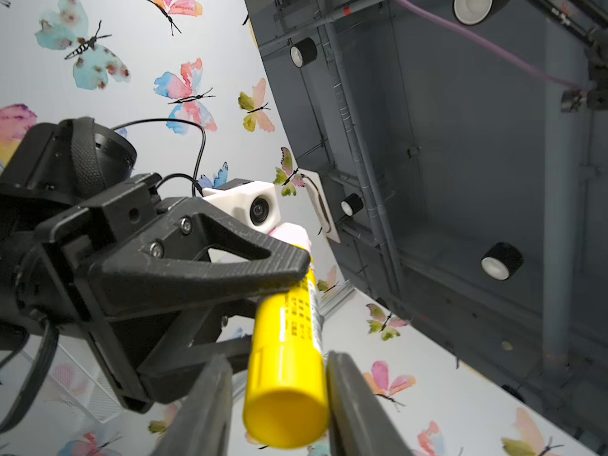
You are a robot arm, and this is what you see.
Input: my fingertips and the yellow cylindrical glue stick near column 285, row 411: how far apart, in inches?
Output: The yellow cylindrical glue stick near column 285, row 411 is 0.6 inches away.
